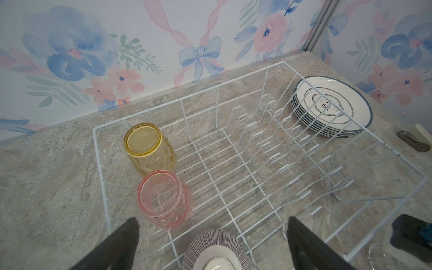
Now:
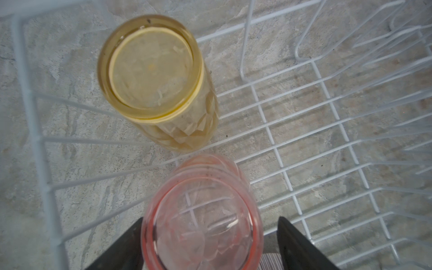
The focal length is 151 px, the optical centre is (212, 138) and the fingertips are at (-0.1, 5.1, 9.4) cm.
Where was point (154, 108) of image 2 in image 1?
[142, 151]
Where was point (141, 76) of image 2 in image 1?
[138, 141]
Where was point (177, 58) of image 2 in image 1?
[153, 134]
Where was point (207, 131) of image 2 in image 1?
[168, 164]
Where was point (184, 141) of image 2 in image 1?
[156, 168]
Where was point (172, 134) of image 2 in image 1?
[151, 163]
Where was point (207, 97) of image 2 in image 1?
[165, 147]
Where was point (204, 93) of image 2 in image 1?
[163, 145]
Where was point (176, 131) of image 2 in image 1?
[152, 162]
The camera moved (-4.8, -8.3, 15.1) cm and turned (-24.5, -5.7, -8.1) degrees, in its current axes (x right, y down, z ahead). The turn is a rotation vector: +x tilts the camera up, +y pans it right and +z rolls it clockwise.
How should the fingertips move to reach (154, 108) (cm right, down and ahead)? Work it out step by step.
Same point in image 1: (142, 151)
Lens distortion: small, but non-square pixels can throw off triangulation
Depth by eye: about 8.8 cm
Right of the camera: about -3.4 cm
Down from the camera: about -1.6 cm
Offset = (right, down, depth) - fingertips = (-3.4, -1.6, 8.8) - (-0.1, 5.1, 9.4) = (-3.3, -6.7, -0.6) cm
Would closing now pinch that exact spot? no
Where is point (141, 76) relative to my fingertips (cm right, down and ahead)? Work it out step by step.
Same point in image 1: (138, 141)
Lens distortion: small, but non-square pixels can throw off triangulation
Depth by eye: about 9.2 cm
Right of the camera: about -4.3 cm
Down from the camera: about -3.5 cm
Offset = (right, down, depth) - fingertips = (-4.3, -3.5, 9.2) - (-0.1, 5.1, 9.4) = (-4.2, -8.6, -0.2) cm
Would closing now pinch that exact spot? no
